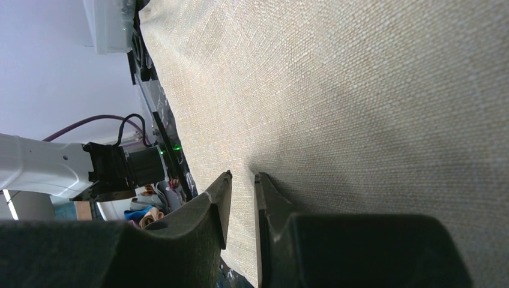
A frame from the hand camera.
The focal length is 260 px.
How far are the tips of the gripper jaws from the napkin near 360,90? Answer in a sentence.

The napkin near 360,90 is 3.6 inches away.

